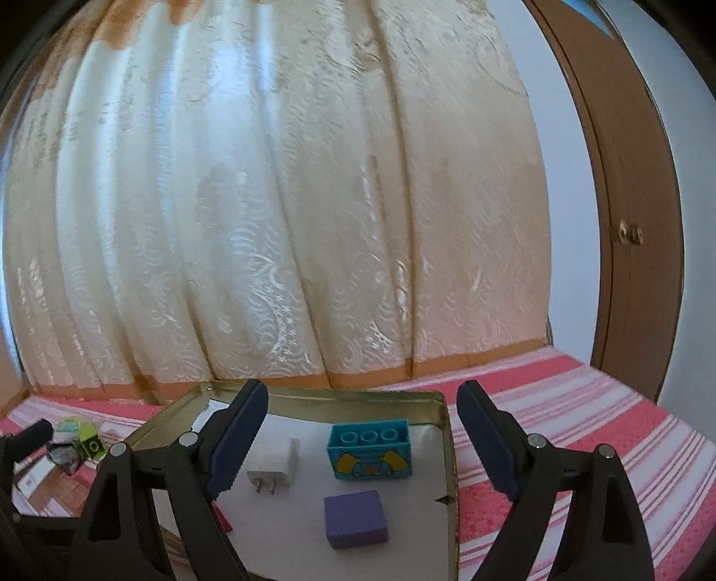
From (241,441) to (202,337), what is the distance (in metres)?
0.303

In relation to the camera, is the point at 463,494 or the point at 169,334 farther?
the point at 169,334

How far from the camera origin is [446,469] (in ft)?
0.626

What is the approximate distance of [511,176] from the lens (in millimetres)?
293

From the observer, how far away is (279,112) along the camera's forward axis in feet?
0.942

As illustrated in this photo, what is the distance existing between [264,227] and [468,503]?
32.6 centimetres

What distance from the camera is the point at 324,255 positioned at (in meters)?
0.320

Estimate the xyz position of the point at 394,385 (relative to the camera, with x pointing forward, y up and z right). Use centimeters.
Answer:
(35.9, -10.5, 4.5)

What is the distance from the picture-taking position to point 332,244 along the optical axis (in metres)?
0.313

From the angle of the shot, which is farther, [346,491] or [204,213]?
[204,213]

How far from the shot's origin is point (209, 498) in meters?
0.050

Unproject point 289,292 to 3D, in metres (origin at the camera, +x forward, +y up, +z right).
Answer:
(0.306, 0.018, -0.082)

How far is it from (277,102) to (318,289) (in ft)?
0.881

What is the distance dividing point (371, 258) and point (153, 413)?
0.387 meters

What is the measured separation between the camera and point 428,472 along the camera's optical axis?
0.645ft

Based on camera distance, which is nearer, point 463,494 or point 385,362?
point 463,494

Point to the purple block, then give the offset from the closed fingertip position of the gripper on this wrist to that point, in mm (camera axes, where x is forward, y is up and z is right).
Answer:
(355, 518), offset (13, -102, -5)

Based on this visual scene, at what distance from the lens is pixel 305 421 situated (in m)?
0.286

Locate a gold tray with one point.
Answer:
(449, 452)
